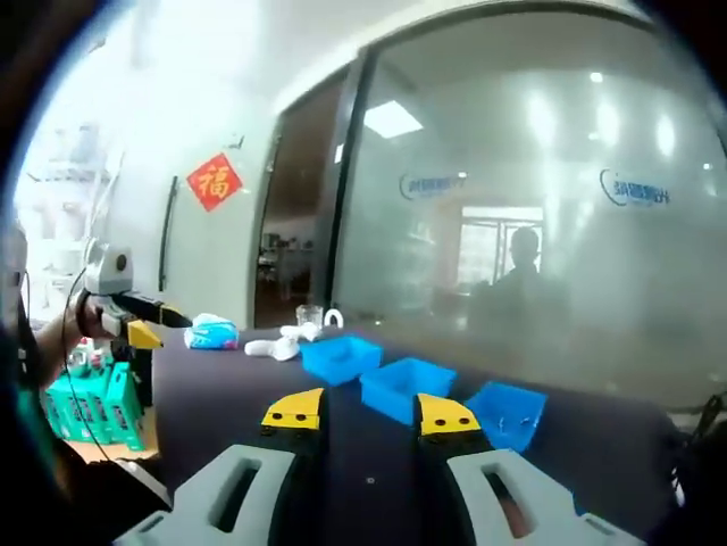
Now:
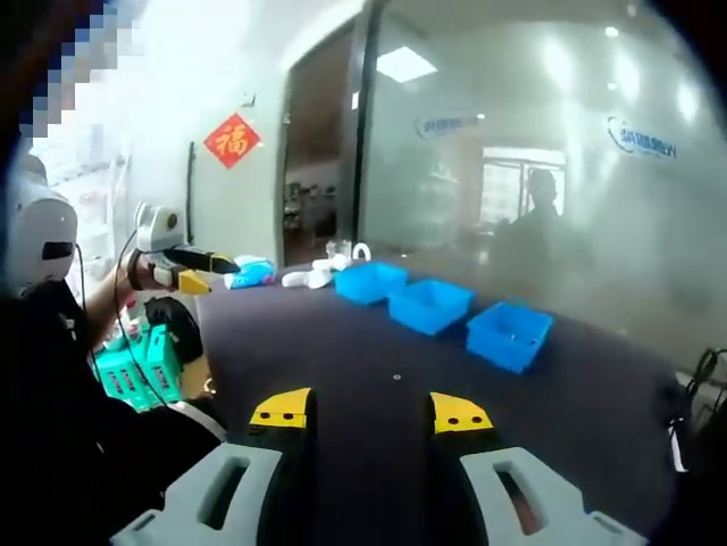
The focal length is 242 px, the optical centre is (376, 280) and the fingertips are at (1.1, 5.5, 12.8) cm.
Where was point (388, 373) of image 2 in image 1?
[361, 475]
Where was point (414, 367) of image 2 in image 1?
[389, 467]
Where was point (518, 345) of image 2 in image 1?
[512, 432]
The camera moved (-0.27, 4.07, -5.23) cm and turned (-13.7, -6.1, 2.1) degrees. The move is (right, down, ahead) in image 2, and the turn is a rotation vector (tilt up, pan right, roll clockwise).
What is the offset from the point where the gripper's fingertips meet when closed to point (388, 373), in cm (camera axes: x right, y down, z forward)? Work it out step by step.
Same point in image 1: (361, 475)
Lens distortion: too large to triangulate
Depth ≈ 31.4 cm
Right of the camera ≈ 1.7 cm
Down from the camera ≈ 12.8 cm
From the fingertips = (right, down, depth) − fingertips = (1.7, 12.8, 31.4) − (1.1, 5.5, 12.8) = (0.6, 7.3, 18.6) cm
Is that point where the fingertips would close? no
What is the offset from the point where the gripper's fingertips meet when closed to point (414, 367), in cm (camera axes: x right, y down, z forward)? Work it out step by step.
Same point in image 1: (389, 467)
Lens distortion: too large to triangulate
Depth ≈ 32.8 cm
Right of the camera ≈ 5.4 cm
Down from the camera ≈ 12.5 cm
From the fingertips = (right, down, depth) − fingertips = (5.4, 12.5, 32.8) − (1.1, 5.5, 12.8) = (4.3, 7.0, 20.0) cm
Is that point where the fingertips would close? no
